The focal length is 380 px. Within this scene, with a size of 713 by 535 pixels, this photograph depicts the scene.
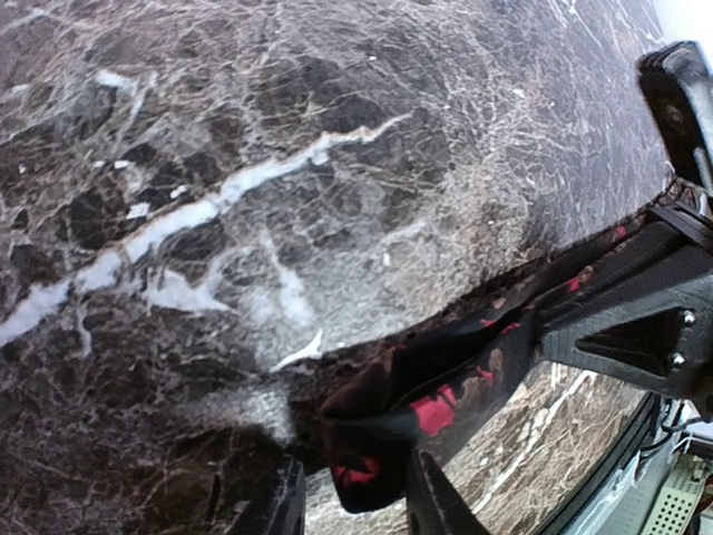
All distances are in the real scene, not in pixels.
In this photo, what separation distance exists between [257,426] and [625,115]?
31.3cm

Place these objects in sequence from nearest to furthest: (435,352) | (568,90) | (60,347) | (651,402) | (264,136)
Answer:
(60,347), (264,136), (435,352), (568,90), (651,402)

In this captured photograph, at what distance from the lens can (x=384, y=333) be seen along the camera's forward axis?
115 mm

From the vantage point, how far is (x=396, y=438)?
8.8 cm

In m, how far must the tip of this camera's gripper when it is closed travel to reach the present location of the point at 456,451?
0.031

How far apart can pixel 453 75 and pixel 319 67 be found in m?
0.056

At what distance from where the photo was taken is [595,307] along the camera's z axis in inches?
5.00

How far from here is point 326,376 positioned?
0.348ft

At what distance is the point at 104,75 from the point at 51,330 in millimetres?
61

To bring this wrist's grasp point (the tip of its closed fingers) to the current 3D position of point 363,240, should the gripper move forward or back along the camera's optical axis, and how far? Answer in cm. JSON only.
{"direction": "forward", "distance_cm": 1.7}

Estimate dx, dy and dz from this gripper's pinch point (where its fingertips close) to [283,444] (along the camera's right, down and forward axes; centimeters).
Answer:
(-2.1, -0.4, 0.8)

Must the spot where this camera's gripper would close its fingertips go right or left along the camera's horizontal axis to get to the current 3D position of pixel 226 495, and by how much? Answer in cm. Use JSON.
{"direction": "left", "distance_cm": 3.7}

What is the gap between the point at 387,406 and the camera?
0.345 ft

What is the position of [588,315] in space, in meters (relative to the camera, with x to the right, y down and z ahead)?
(0.093, 0.018, 0.126)

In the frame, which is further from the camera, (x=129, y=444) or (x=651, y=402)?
(x=651, y=402)

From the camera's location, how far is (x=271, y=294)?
9.7cm

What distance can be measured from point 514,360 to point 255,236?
94 mm

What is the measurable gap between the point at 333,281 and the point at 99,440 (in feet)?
0.250

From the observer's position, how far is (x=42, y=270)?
0.068 meters

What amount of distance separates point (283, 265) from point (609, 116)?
24.5 centimetres

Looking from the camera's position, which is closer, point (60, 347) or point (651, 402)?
point (60, 347)

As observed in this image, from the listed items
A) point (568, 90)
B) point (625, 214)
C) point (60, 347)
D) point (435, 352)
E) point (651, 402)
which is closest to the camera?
point (60, 347)

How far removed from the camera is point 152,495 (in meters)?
0.081

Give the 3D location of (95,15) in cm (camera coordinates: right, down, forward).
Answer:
(-6.3, -6.4, 6.7)

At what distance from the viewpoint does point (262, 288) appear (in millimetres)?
95

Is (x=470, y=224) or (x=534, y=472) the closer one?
(x=470, y=224)

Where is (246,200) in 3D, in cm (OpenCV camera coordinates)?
(-2.5, -1.7, 9.2)
